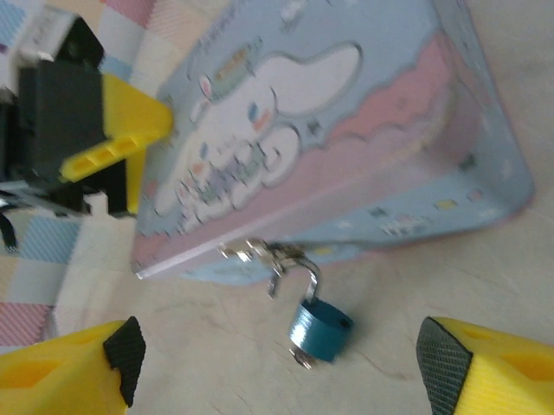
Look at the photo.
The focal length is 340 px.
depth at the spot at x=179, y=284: 293 millimeters
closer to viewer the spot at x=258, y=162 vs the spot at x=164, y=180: The spot at x=258, y=162
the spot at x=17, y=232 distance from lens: 634 millimeters
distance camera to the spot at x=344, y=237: 129 millimeters
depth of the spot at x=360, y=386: 147 millimeters
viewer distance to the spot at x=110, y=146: 171 millimeters
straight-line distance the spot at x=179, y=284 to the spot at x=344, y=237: 203 millimeters
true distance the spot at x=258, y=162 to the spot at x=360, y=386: 107 millimeters
